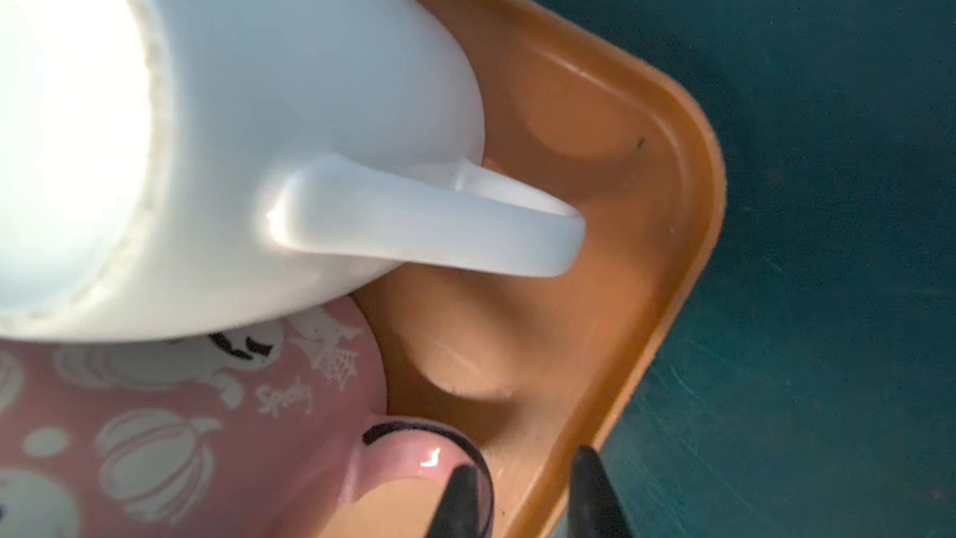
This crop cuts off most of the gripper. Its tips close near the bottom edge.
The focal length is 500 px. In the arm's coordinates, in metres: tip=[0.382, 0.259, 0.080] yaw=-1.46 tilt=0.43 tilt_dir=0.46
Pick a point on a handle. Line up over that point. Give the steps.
Handle: at (490, 223)
Going straight down, the gripper lands at: (535, 367)
Offset right in the image ≈ -0.002 m
Offset up in the image ≈ 0.047 m
Image right, in the arm's axes = (cos(yaw), sin(yaw)) = (cos(-1.46), sin(-1.46)) = (0.111, -0.994)
Image up, in the arm's axes = (-sin(yaw), cos(yaw)) = (0.994, 0.111)
Move = offset right × image right + offset up × image up = -0.002 × (0.111, -0.994) + 0.047 × (0.994, 0.111) = (0.046, 0.007) m
Goal = tip + move = (0.382, 0.259) + (0.046, 0.007) = (0.428, 0.266) m
Distance to move = √(0.046² + 0.007²) = 0.047 m
Already lined up (within 0.02 m)? 0.047 ≥ 0.02, so no
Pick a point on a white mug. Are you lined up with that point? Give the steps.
White mug: at (150, 123)
Going straight down, the gripper lands at: (535, 367)
Offset right in the image ≈ -0.033 m
Offset up in the image ≈ 0.061 m
Image right, in the arm's axes = (cos(yaw), sin(yaw)) = (cos(-1.46), sin(-1.46)) = (0.111, -0.994)
Image up, in the arm's axes = (-sin(yaw), cos(yaw)) = (0.994, 0.111)
Move = offset right × image right + offset up × image up = -0.033 × (0.111, -0.994) + 0.061 × (0.994, 0.111) = (0.057, 0.040) m
Goal = tip + move = (0.382, 0.259) + (0.057, 0.040) = (0.439, 0.299) m
Distance to move = √(0.057² + 0.040²) = 0.070 m
Lined up (within 0.02 m)? 0.070 ≥ 0.02, so no
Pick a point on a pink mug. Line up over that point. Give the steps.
Pink mug: at (51, 512)
Going straight down, the gripper lands at: (535, 367)
Offset right in the image ≈ -0.056 m
Offset up in the image ≈ 0.013 m, after correcting for the viewing angle (in raw pixels, the point is below the landing spot)
Image right, in the arm's axes = (cos(yaw), sin(yaw)) = (cos(-1.46), sin(-1.46)) = (0.111, -0.994)
Image up, in the arm's axes = (-sin(yaw), cos(yaw)) = (0.994, 0.111)
Move = offset right × image right + offset up × image up = -0.056 × (0.111, -0.994) + 0.013 × (0.994, 0.111) = (0.007, 0.057) m
Goal = tip + move = (0.382, 0.259) + (0.007, 0.057) = (0.389, 0.316) m
Distance to move = √(0.007² + 0.057²) = 0.057 m
Already lined up (within 0.02 m)? 0.057 ≥ 0.02, so no
